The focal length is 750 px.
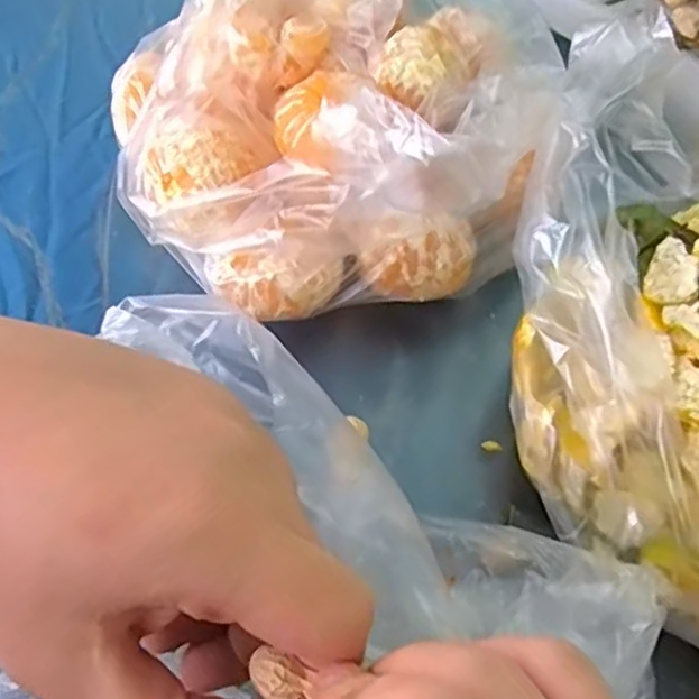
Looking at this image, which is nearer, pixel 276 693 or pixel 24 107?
pixel 276 693

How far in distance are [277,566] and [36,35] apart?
18.08 inches

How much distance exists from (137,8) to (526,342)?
0.381 metres

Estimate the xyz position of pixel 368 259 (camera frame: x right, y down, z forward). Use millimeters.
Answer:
(8, -39, 325)

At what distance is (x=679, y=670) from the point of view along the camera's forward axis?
263 millimetres

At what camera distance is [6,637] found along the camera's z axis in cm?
16.6

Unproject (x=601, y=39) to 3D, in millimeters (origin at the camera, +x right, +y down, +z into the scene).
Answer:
(100, -123, 300)

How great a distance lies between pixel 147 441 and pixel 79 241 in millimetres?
256

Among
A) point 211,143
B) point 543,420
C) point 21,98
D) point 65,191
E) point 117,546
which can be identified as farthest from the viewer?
point 21,98

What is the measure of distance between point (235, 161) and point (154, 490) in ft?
0.642

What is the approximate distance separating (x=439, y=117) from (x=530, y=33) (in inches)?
3.45

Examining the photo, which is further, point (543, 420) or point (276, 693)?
point (543, 420)

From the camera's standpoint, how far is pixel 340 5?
0.364m

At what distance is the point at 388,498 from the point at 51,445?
0.110 metres

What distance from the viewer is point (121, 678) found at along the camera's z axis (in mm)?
166

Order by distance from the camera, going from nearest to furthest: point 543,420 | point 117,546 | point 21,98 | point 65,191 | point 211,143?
point 117,546 < point 543,420 < point 211,143 < point 65,191 < point 21,98

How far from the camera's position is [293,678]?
0.576ft

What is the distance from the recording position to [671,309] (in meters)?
0.276

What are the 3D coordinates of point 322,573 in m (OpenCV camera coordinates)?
(-0.006, 0.052, 0.172)

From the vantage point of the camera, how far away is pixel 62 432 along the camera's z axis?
16.5 centimetres

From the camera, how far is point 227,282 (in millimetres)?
315

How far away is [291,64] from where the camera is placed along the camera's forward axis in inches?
13.89
